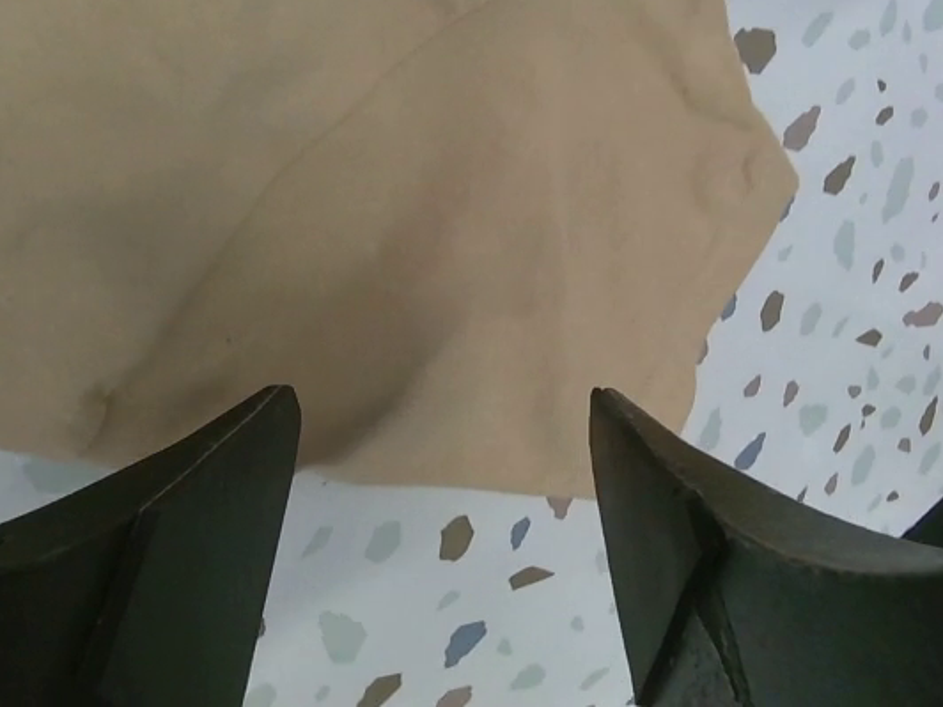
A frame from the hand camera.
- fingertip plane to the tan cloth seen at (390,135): 2.6 inches
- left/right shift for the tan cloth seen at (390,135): 0.5 inches to the left
